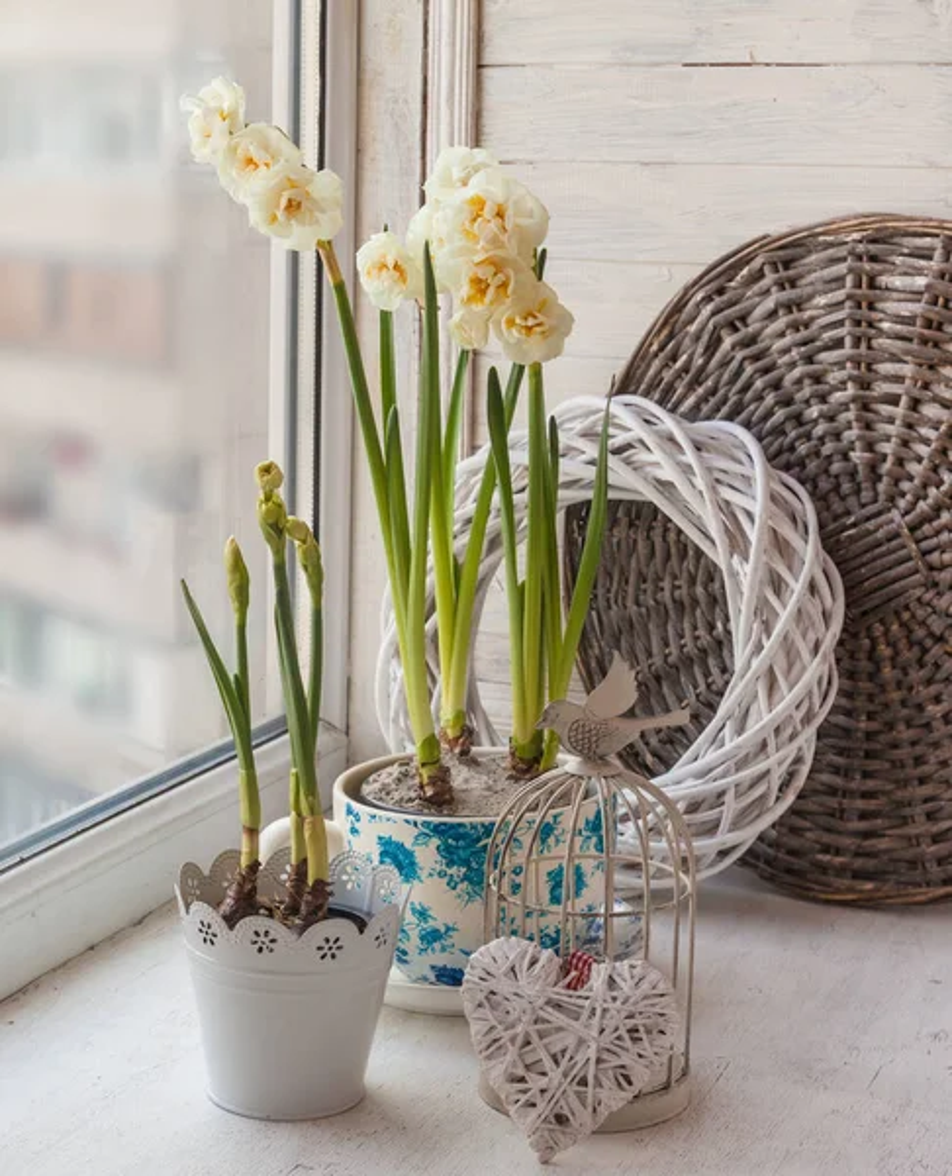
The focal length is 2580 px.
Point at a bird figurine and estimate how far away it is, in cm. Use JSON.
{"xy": [606, 716], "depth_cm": 124.1}
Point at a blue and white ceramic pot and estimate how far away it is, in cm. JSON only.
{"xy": [435, 873], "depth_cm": 136.0}
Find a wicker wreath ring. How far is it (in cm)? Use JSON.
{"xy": [757, 604], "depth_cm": 148.2}
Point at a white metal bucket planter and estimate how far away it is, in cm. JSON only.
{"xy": [290, 988], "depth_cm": 122.3}
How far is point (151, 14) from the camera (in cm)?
148.6
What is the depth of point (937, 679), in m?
1.53
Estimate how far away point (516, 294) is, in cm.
127.3
